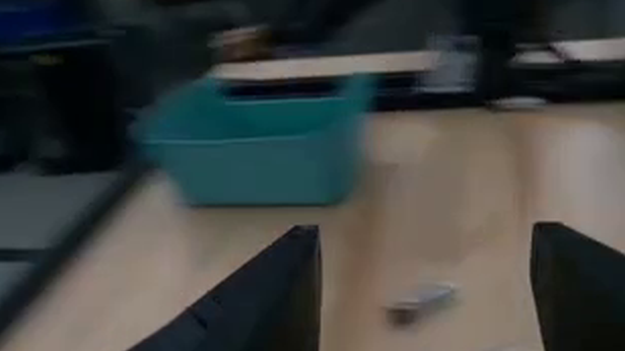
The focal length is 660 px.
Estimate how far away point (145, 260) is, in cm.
56.1
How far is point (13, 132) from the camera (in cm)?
271.1
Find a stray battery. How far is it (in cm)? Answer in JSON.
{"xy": [437, 295], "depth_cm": 46.9}
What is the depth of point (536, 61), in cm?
76.6
